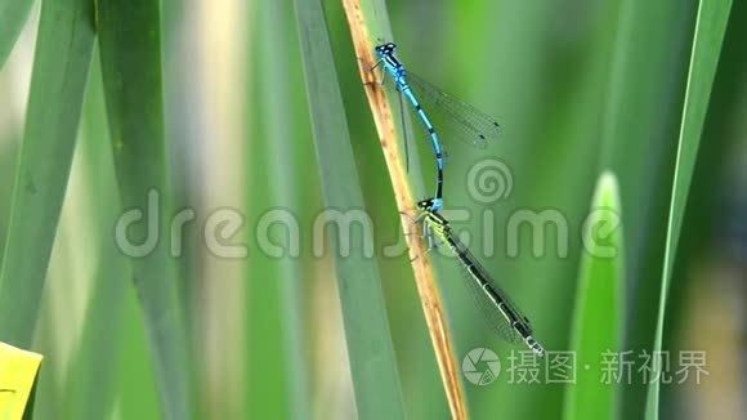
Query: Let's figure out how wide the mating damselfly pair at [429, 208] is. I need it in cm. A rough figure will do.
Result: 2 centimetres
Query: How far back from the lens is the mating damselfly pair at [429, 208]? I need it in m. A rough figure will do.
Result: 0.24 metres
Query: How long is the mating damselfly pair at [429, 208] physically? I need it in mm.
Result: 60 millimetres
